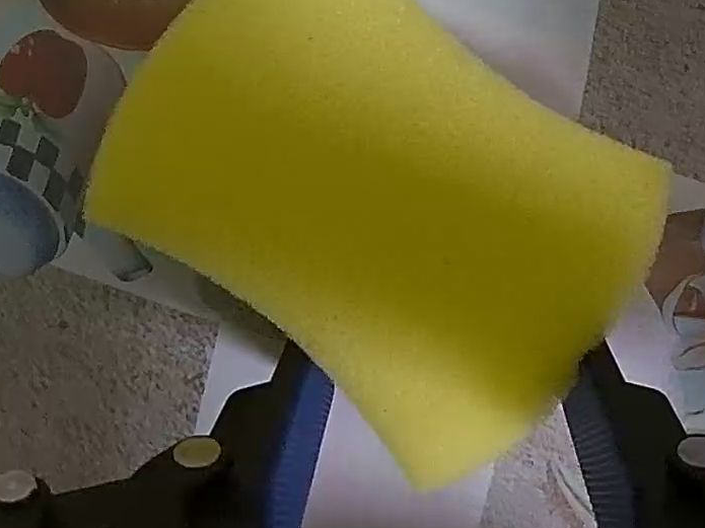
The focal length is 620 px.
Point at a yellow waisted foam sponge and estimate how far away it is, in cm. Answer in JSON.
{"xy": [304, 141], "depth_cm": 9.9}
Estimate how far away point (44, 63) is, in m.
0.127
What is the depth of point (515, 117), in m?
0.110
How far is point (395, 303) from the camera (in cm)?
9.9
